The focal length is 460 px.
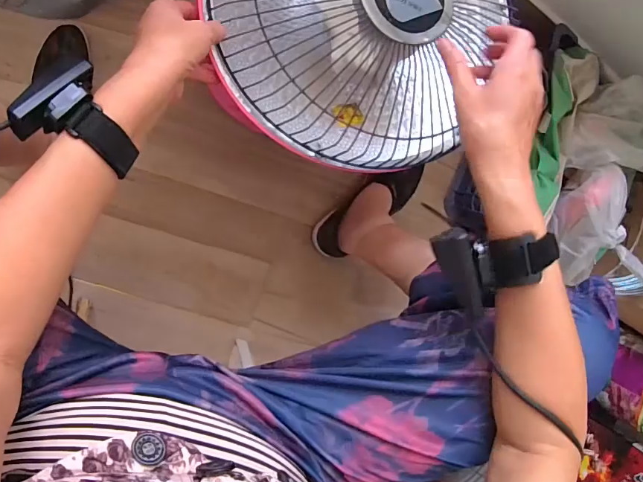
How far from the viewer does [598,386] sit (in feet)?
1.25

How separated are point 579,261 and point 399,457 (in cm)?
46.8

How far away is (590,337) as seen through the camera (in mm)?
371

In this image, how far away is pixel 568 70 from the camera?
639 millimetres

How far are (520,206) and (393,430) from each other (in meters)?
0.23

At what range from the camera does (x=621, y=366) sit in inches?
37.65

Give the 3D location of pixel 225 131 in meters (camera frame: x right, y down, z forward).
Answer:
(-0.151, -0.178, 0.717)

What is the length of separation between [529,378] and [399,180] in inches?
18.45

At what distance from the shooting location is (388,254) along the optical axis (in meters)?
0.63

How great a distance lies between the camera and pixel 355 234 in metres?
0.68

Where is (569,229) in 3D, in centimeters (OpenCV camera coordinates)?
(40.7, -2.5, 66.7)

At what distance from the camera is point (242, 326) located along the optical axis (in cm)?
78.4

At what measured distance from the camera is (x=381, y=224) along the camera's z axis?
26.20 inches

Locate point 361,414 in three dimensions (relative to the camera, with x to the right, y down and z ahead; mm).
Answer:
(41, 159, 406)

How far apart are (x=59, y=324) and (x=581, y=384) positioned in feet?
1.44

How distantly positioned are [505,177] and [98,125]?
0.28m

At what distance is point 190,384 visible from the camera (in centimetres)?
36.2
